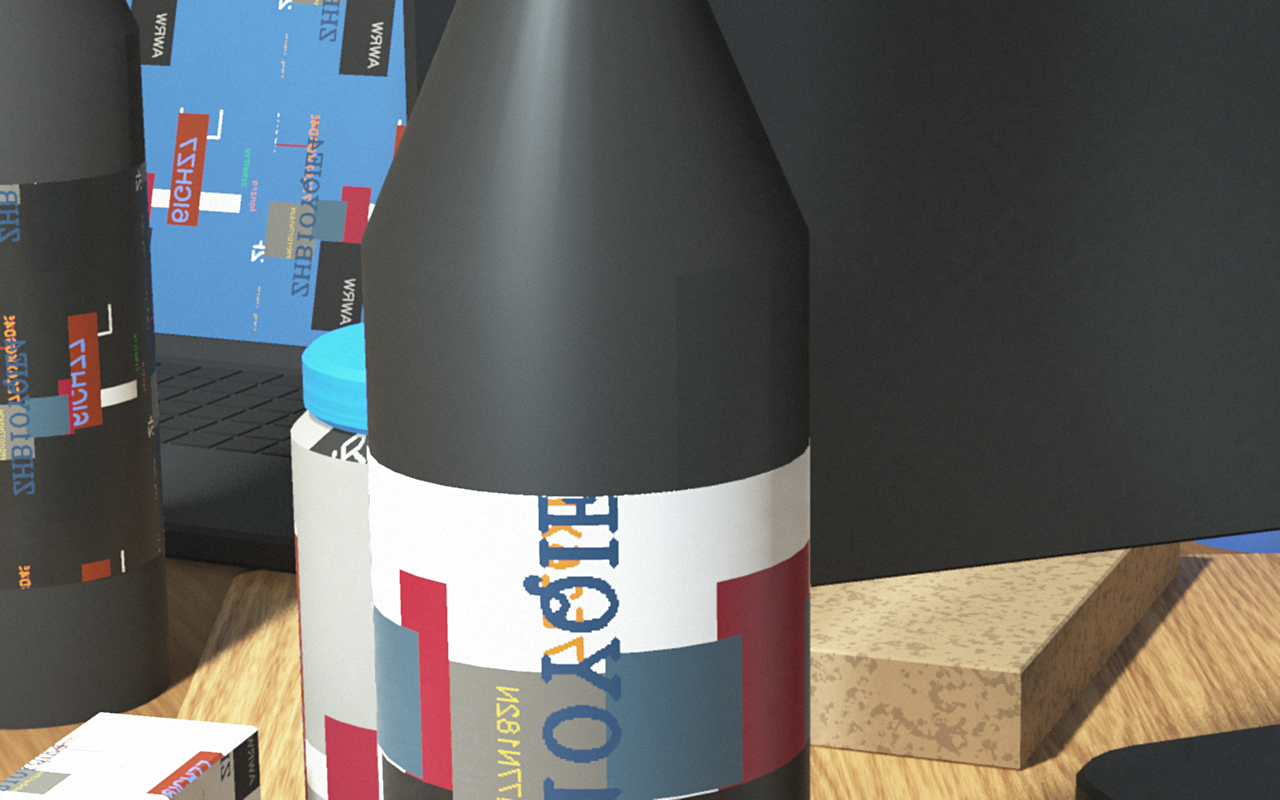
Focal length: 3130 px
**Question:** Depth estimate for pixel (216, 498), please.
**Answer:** 1.043 m.

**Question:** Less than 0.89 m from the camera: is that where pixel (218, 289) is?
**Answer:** No.

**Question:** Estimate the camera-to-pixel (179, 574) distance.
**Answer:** 1.000 m.

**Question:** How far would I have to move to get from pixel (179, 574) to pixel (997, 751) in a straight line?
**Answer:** 0.308 m.

